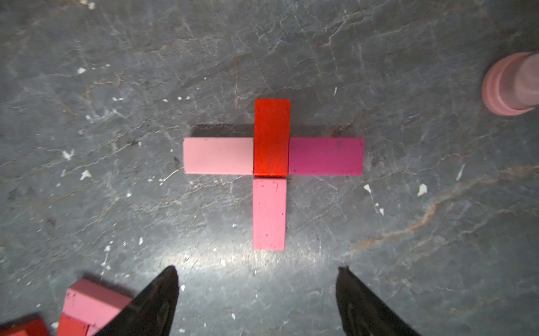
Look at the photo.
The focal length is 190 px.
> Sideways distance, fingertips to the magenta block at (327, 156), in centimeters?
right: 5.4 cm
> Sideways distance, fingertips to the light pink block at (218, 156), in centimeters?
left: 3.6 cm
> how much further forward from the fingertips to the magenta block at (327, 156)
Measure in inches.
3.2 in
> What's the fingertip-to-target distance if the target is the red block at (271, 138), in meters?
0.096 m
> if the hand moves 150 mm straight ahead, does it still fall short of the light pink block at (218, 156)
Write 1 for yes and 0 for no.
0
